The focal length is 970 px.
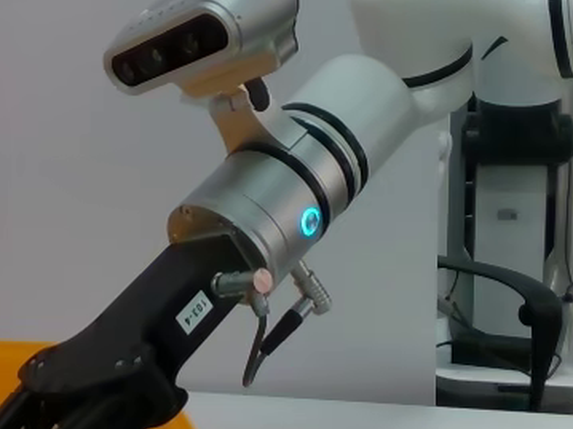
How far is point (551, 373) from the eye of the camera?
238.1 cm

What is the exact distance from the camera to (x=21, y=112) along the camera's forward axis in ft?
2.739

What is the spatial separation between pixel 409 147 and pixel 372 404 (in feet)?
0.709

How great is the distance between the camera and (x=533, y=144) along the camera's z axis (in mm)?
2356

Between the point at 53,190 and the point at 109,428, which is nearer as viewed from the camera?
the point at 109,428

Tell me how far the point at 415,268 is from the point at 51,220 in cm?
31.8

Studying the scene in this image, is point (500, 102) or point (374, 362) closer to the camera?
point (374, 362)

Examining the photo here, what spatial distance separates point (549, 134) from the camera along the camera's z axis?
2.344 meters

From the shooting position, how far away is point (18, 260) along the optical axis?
85.6 centimetres

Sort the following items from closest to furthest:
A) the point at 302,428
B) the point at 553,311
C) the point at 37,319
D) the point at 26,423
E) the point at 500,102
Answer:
the point at 26,423 < the point at 302,428 < the point at 37,319 < the point at 553,311 < the point at 500,102

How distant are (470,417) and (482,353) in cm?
170.7

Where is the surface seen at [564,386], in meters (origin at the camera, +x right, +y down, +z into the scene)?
(0.653, 0.408, 2.350)

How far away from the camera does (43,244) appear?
2.793 ft

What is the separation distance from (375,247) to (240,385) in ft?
0.560

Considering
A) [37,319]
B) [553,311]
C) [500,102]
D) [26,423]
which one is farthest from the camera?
[500,102]

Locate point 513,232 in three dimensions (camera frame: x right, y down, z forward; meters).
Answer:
(0.572, 0.045, 2.506)

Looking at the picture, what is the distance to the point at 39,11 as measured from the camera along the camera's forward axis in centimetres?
82.0

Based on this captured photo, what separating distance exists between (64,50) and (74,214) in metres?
0.142

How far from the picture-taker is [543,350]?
149.7 centimetres

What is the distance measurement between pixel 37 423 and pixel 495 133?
2082 mm

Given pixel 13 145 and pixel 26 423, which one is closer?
pixel 26 423

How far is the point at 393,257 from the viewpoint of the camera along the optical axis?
2.705ft

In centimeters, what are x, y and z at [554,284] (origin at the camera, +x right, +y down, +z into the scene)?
(68.5, 18.0, 254.6)
